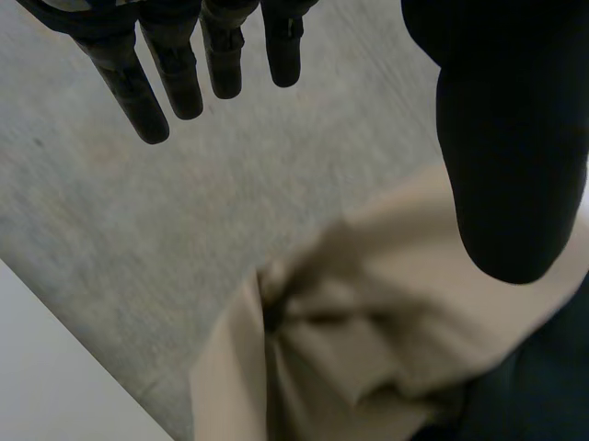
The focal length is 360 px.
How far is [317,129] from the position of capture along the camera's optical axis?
520 millimetres

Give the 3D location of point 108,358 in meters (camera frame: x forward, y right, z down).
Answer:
(0.473, -0.247, 0.179)

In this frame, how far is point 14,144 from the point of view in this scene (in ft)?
1.467

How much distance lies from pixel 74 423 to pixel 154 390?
124mm

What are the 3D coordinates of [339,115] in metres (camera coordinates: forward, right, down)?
(0.525, 0.064, -0.158)

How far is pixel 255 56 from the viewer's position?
0.501 m

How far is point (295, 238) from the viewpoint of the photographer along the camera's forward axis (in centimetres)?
51.7

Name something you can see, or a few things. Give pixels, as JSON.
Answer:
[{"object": "tan garment", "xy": [368, 349]}]

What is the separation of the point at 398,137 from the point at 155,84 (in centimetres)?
35.2

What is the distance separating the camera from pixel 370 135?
53.5 cm

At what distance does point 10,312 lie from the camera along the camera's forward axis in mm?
401

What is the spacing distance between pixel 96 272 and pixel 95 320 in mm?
63

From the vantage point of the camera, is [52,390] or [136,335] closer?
[52,390]

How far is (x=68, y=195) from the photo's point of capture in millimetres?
460

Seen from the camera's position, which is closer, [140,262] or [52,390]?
[52,390]

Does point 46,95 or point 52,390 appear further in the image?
point 46,95

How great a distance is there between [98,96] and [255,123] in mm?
204

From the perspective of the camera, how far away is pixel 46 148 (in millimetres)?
454
